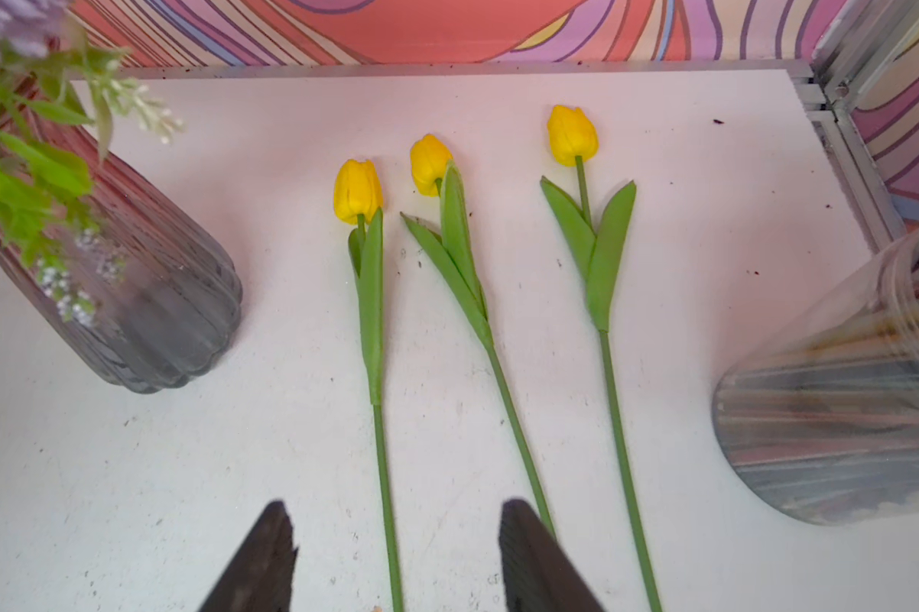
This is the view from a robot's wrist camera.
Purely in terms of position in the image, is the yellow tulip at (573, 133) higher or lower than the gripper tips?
higher

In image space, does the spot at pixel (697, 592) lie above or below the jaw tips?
below

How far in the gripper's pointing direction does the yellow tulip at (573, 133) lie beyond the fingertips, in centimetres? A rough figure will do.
approx. 32 centimeters

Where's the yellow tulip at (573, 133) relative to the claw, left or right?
right

